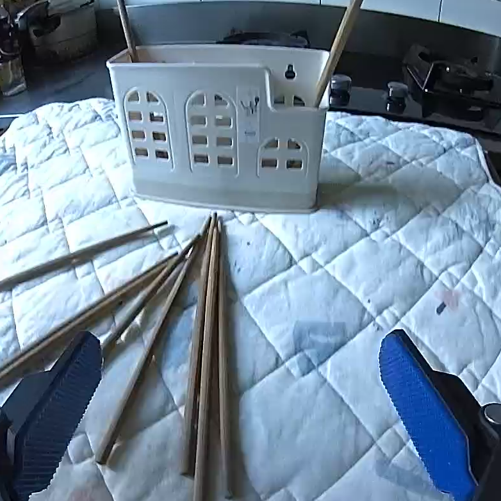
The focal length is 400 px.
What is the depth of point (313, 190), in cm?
36.5
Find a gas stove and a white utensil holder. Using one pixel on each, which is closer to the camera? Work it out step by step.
Gas stove: at (439, 90), depth ≈ 69.5 cm
White utensil holder: at (219, 124), depth ≈ 32.9 cm
Depths: 32.9 < 69.5
Answer: white utensil holder
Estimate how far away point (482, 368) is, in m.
0.233
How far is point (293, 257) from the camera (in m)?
0.332
